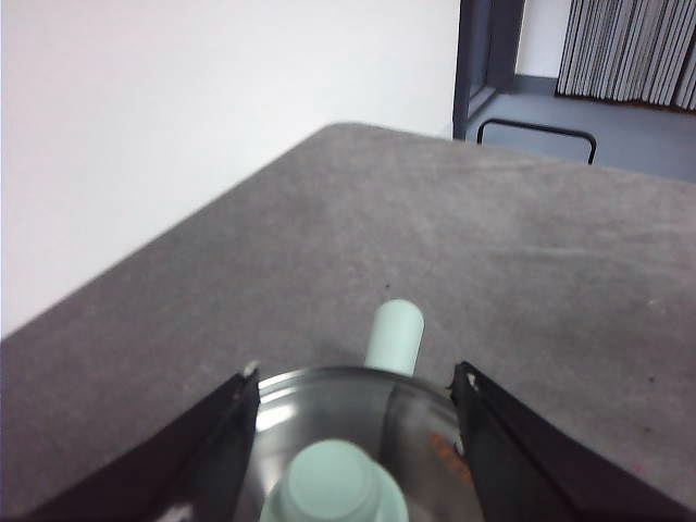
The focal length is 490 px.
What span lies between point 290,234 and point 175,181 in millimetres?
154

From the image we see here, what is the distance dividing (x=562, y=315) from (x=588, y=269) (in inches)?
3.38

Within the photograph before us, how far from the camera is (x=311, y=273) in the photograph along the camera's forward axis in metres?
0.53

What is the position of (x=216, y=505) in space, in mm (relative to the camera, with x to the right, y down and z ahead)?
(-27, 48, 97)

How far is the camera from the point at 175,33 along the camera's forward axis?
0.54 metres

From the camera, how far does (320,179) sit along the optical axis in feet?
2.29

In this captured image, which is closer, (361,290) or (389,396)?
(389,396)

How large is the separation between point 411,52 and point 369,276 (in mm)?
731

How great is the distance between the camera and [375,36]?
920 mm

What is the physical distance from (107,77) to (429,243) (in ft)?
1.23

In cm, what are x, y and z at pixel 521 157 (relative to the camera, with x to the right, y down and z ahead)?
(24.5, -15.5, 73.6)

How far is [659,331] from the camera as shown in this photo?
1.481 feet

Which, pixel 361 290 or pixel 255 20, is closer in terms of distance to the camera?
pixel 361 290

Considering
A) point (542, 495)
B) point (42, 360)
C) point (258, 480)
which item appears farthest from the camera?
point (42, 360)

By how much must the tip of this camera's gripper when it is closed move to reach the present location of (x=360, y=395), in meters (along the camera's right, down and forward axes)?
(0.001, 0.035, 0.117)

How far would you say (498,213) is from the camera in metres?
0.61

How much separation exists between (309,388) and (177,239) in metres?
0.41

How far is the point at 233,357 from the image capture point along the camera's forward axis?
1.444 feet

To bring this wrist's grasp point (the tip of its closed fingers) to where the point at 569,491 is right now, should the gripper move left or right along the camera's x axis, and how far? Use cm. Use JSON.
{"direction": "right", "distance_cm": 3.0}

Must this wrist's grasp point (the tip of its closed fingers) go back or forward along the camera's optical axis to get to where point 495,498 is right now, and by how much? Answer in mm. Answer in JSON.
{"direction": "back", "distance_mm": 26}

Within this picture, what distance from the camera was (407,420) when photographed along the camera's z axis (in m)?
0.24

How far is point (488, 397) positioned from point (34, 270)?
0.51 m

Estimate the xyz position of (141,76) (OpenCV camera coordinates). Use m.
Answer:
(-0.224, -0.194, 0.520)

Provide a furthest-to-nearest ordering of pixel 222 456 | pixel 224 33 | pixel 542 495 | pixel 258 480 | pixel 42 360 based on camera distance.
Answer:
pixel 224 33
pixel 42 360
pixel 258 480
pixel 222 456
pixel 542 495

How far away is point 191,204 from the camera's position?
2.073ft

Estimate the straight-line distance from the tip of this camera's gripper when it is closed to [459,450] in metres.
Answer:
0.12

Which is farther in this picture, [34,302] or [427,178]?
[427,178]
